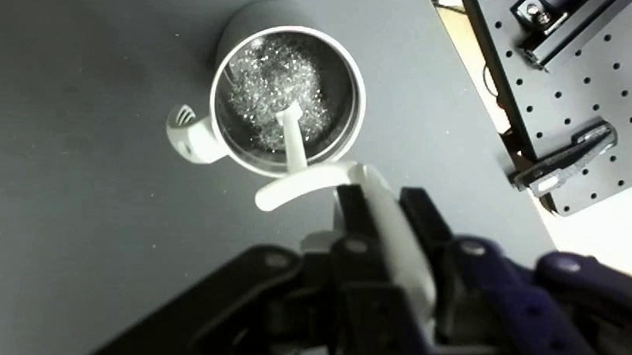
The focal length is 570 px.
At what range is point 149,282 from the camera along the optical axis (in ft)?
1.934

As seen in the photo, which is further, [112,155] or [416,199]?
[112,155]

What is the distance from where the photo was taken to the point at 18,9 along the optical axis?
482mm

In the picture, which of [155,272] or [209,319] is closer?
[209,319]

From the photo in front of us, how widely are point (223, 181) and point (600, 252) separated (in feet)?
4.363

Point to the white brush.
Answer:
(317,177)

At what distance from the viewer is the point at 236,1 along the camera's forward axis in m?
0.501

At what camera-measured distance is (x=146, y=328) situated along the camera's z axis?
0.319 ft

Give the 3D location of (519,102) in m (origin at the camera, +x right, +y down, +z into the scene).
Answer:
(0.197, -0.073, 0.564)

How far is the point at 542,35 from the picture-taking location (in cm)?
52.3

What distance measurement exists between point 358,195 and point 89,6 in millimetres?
420

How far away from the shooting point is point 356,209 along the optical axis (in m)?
0.153

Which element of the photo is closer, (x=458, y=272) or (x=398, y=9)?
(x=458, y=272)

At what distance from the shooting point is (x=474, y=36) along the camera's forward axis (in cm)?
57.1

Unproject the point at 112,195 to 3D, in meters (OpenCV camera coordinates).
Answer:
(-0.203, 0.018, 0.552)

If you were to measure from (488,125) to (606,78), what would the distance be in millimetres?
120

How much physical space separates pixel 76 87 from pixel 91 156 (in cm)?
6.8

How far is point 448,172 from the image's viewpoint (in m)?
0.581
